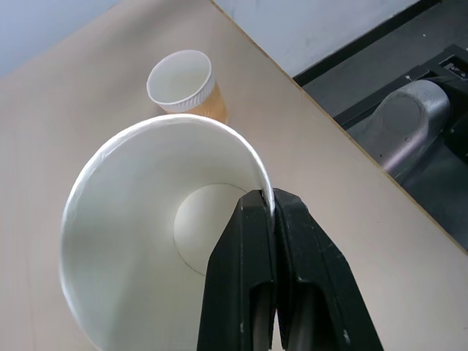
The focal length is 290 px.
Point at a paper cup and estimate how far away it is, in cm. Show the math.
Location: (180, 84)
Edges: (149, 75), (218, 88)
Apparent span = √((218 − 149)² + (88 − 75)²) = 70 px
Physical span ≈ 7.2 cm
Depth = focal length × physical span ÷ apparent span = 290 × 7.2 ÷ 70 = 29.8 cm
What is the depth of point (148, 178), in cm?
12.9
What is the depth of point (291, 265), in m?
0.063
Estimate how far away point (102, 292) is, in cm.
10.0
